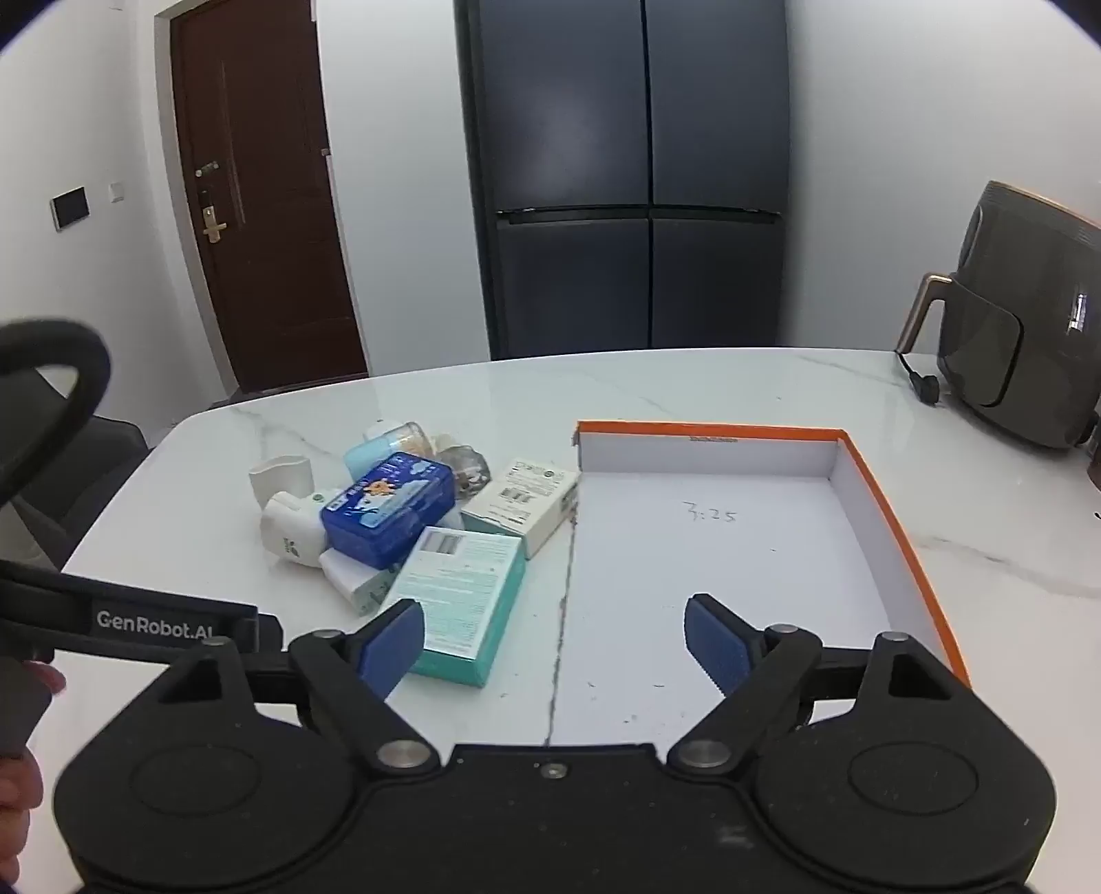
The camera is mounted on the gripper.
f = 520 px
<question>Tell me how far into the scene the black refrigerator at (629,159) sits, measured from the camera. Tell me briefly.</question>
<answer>Estimated at 110.0 cm.</answer>
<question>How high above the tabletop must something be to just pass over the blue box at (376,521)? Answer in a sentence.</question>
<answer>Its top is 5.8 cm up.</answer>
